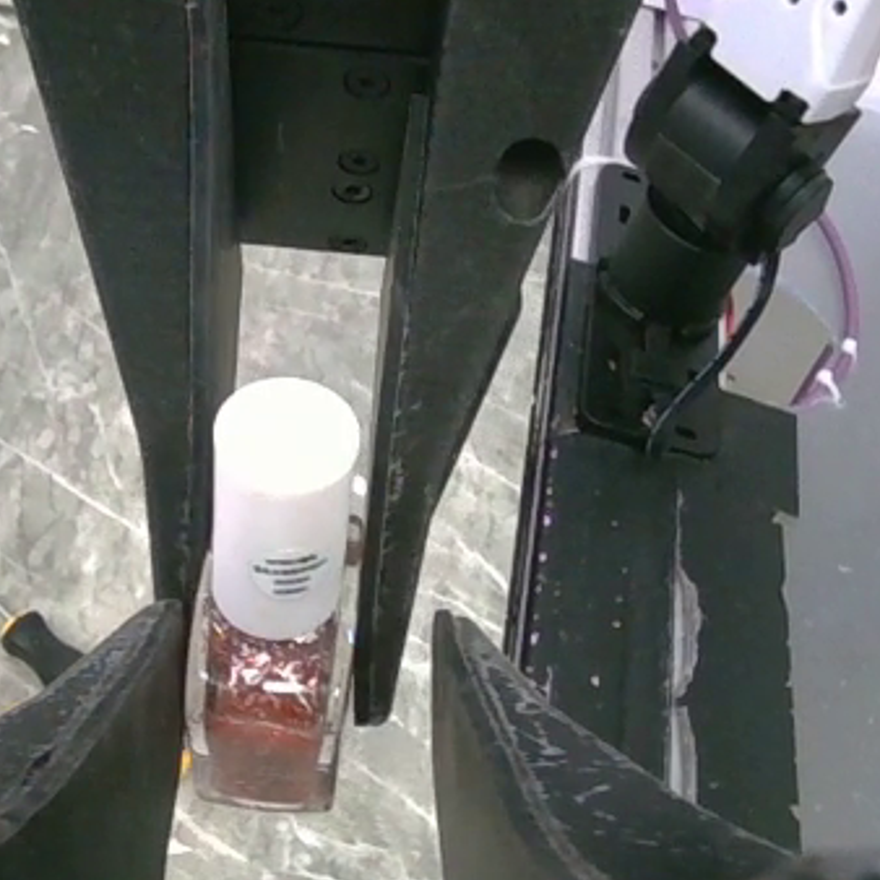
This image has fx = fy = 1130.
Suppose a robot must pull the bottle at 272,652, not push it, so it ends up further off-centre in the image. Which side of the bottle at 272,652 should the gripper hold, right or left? left
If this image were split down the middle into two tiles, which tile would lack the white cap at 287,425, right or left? right
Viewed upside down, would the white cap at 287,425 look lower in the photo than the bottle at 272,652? yes
